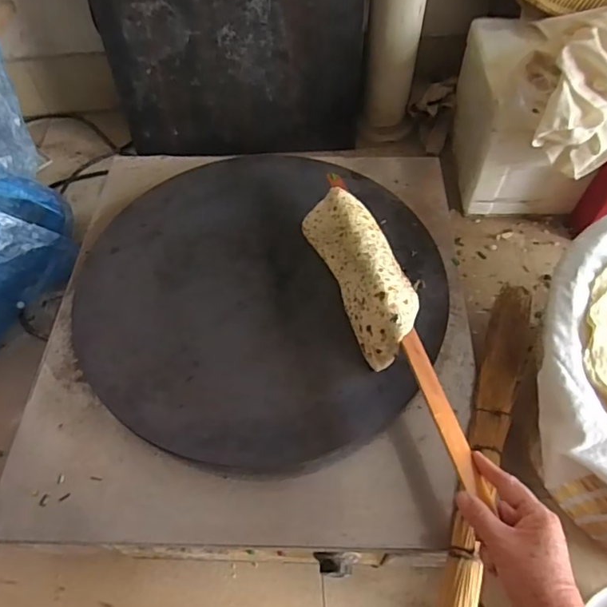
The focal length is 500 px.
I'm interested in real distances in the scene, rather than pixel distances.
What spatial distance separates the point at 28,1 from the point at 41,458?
913 mm

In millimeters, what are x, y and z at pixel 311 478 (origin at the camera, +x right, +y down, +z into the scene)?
(9, 208, 603)

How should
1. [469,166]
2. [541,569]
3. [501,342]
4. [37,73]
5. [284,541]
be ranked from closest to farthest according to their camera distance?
[541,569], [284,541], [501,342], [469,166], [37,73]

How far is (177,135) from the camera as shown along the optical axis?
110.4 centimetres

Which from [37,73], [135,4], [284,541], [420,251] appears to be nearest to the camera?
[284,541]

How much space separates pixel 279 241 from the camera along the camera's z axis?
0.743m

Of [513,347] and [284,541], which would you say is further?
[513,347]

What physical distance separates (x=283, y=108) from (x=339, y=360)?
66.1cm

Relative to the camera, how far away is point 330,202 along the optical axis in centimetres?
72.0

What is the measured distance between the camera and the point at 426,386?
549mm

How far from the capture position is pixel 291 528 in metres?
0.579

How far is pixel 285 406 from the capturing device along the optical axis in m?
0.600

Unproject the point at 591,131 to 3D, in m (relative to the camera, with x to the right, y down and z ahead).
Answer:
(0.460, -0.275, 0.801)

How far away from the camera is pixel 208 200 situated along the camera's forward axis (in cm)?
80.2

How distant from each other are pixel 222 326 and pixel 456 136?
743mm

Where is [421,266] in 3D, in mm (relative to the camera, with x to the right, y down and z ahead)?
(170, -54, 728)

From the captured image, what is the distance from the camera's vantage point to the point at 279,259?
0.726 meters

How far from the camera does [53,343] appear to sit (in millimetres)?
705

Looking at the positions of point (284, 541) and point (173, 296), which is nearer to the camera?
point (284, 541)

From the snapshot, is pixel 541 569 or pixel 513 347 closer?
pixel 541 569

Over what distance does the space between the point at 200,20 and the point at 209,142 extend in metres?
0.255

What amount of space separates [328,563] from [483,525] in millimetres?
239

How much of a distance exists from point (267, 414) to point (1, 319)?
0.555 metres
